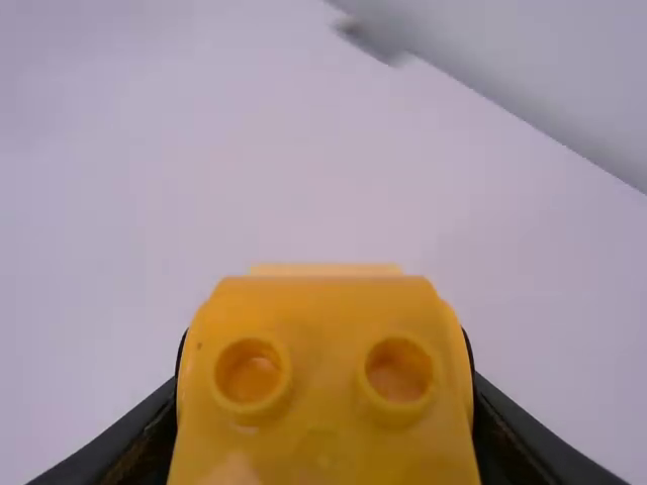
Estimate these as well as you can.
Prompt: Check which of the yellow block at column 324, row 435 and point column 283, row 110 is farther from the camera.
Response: Point column 283, row 110.

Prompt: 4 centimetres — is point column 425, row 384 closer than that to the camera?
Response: No.

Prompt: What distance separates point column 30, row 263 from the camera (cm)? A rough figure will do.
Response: About 23 centimetres.

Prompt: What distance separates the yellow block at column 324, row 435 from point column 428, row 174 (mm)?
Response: About 262 millimetres.

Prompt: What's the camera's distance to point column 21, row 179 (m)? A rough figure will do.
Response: About 0.25 metres.

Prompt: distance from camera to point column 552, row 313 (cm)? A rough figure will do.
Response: About 26 centimetres.

